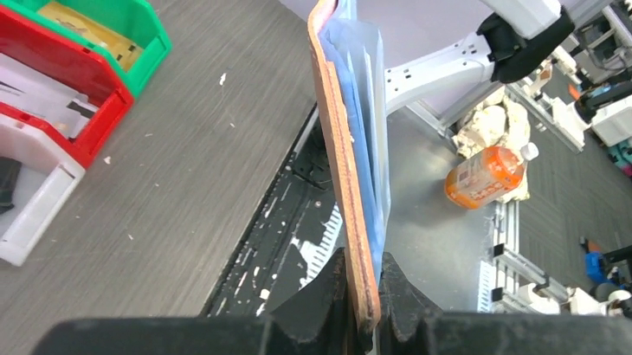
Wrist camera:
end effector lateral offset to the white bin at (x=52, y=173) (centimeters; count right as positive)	-32.8
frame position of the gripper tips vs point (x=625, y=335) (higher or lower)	higher
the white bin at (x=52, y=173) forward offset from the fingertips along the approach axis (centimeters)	19.7
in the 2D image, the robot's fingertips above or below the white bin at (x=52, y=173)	below
